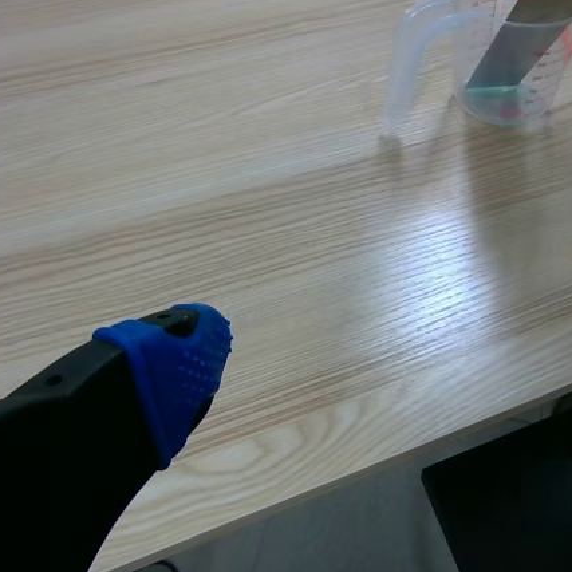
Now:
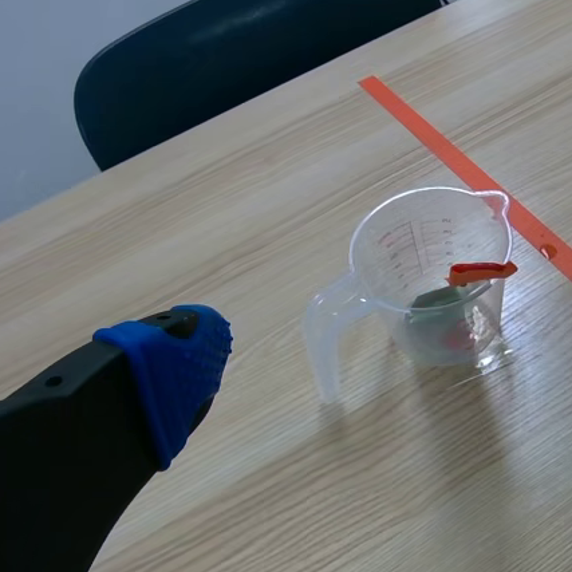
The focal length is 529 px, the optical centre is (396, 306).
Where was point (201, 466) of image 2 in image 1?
[262, 160]
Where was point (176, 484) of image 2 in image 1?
[236, 168]
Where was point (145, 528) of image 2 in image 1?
[203, 194]
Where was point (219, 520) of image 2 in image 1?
[276, 198]
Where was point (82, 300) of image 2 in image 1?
[147, 24]
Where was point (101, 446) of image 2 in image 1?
on the gripper
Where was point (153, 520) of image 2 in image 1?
[212, 190]
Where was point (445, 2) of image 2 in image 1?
out of view
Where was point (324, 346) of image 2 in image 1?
[409, 58]
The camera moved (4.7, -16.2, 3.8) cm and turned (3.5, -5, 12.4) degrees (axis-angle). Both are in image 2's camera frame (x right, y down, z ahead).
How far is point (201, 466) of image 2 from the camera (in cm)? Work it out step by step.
Match in image 1: (262, 160)
Lens distortion: small
Corrected for the turn = (262, 160) rotated by (-3.5, 5, -12.4) degrees = (288, 223)
Disparity in y = 223 - 466 = -243 px
Pixels from centre = 223 - 306 = -83 px
Depth = (focal length * move down - pixels from centre * move ahead) / disparity = (529 * (-16.2) - (-83) * 3.8) / (-243) = (-8569.8 - (-315.4)) / (-243) = -8254.4 / (-243) = 34.0 cm
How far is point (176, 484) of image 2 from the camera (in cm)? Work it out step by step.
Match in image 1: (236, 168)
Lens distortion: small
Corrected for the turn = (236, 168) rotated by (-3.5, 5, -12.4) degrees = (265, 236)
Disparity in y = 236 - 484 = -248 px
Pixels from centre = 236 - 306 = -70 px
Depth = (focal length * move down - pixels from centre * move ahead) / disparity = (529 * (-16.2) - (-70) * 3.8) / (-248) = (-8569.8 - (-266)) / (-248) = -8303.8 / (-248) = 33.5 cm
